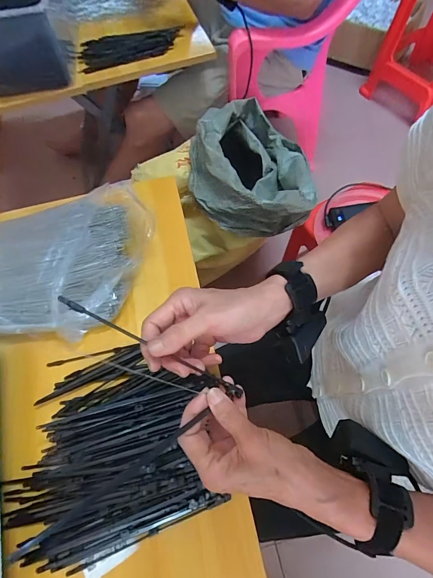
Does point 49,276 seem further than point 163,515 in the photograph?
Yes

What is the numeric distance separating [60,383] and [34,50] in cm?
58.2

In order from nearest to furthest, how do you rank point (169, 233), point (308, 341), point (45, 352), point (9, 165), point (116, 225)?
point (308, 341) → point (45, 352) → point (116, 225) → point (169, 233) → point (9, 165)

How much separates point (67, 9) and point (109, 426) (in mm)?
861

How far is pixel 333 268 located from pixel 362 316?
0.067m

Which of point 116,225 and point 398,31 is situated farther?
point 398,31

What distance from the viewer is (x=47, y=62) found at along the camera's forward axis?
25.38 inches

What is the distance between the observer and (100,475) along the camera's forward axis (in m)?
0.352

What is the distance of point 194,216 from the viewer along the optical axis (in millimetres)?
680

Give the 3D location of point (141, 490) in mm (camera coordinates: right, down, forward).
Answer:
(-76, 209, 337)

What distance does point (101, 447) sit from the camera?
0.361m

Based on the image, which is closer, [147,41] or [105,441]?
[105,441]

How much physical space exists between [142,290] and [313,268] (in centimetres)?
26.8

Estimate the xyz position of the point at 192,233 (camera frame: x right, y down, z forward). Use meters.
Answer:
(-0.048, -0.115, 0.702)

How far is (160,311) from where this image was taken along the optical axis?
29.6 centimetres

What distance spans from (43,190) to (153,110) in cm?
59.4

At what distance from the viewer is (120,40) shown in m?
0.718

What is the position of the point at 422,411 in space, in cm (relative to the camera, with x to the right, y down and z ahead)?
(15.6, 9.3, 23.3)

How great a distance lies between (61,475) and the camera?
14.37 inches

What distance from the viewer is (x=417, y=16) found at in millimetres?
1286

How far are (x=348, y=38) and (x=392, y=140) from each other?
18.87 inches

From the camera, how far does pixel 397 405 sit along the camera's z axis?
0.877 feet

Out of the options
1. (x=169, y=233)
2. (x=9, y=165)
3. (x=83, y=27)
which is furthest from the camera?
(x=9, y=165)
